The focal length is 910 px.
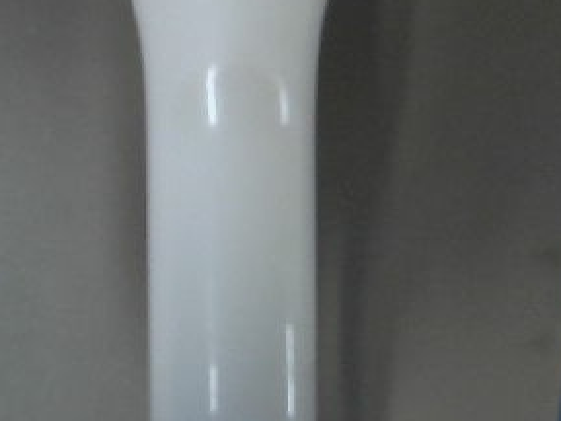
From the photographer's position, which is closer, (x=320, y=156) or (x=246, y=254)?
(x=246, y=254)

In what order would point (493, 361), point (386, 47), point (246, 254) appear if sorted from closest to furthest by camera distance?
point (246, 254) < point (386, 47) < point (493, 361)

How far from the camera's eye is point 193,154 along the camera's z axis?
0.12 meters

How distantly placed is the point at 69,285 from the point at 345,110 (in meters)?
0.07

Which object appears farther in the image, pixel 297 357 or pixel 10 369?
pixel 10 369

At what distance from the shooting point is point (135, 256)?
0.19 metres

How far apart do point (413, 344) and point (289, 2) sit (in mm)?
104

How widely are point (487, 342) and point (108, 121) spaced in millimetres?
95

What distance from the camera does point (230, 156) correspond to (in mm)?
118

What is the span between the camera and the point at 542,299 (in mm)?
204

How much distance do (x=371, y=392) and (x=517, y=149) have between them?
0.06 meters

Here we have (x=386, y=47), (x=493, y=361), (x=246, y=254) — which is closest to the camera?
(x=246, y=254)

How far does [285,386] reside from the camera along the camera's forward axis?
0.12 meters

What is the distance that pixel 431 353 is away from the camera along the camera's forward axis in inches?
7.99

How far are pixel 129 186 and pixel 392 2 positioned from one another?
6.4 centimetres

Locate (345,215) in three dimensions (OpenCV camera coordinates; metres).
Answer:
(0.013, 0.001, 0.192)

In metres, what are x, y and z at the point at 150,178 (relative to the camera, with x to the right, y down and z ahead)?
(-0.018, -0.004, 0.124)

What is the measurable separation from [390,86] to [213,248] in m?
0.08

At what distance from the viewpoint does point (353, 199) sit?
0.19 m

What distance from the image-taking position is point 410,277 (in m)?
0.20

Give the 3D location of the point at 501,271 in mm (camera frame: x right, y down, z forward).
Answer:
(46, 13, 200)

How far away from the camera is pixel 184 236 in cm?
12.0
